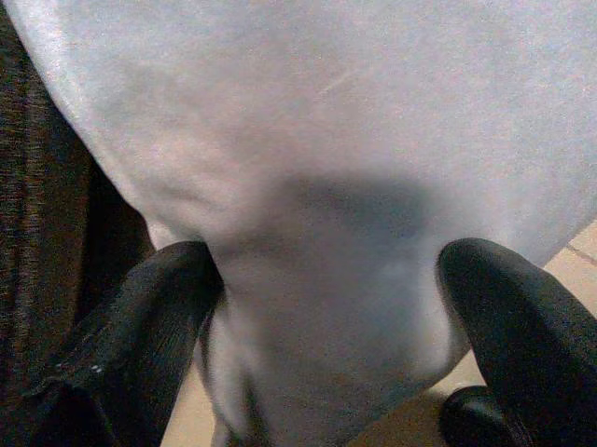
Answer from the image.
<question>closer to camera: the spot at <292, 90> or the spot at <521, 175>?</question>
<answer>the spot at <292, 90></answer>
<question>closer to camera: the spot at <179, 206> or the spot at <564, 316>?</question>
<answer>the spot at <564, 316></answer>
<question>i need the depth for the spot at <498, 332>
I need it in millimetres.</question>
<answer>~79 mm</answer>
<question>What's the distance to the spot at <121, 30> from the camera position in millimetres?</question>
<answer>~78 mm</answer>
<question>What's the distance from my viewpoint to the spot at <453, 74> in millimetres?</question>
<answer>~87 mm</answer>
